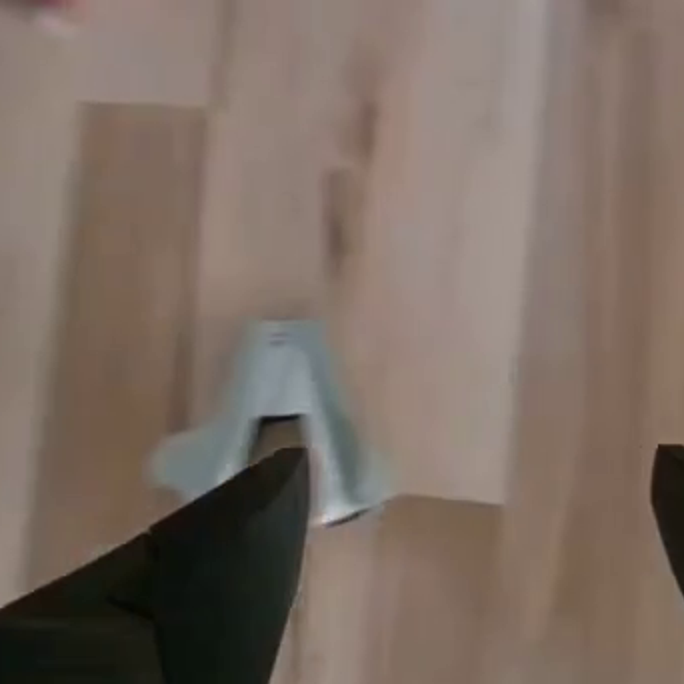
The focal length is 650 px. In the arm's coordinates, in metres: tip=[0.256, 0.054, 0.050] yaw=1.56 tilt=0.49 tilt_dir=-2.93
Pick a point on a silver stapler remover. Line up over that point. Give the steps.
Silver stapler remover: at (283, 383)
Going straight down, the gripper lands at: (500, 459)
Gap right in the image ≈ -0.058 m
Gap up in the image ≈ 0.020 m
Image right, in the arm's axes = (cos(yaw), sin(yaw)) = (cos(1.56), sin(1.56)) = (0.011, 1.000)
Image up, in the arm's axes = (-sin(yaw), cos(yaw)) = (-1.000, 0.011)
Move = gap right * image right + gap up * image up = -0.058 * (0.011, 1.000) + 0.020 * (-1.000, 0.011) = (-0.021, -0.058) m
New position = tip + move = (0.256, 0.054) + (-0.021, -0.058) = (0.235, -0.004) m
Distance to move = sqrt((-0.021)^2 + (-0.058)^2) = 0.062 m
Lined up before moving (within 0.02 m)? 0.062 >= 0.02, so no
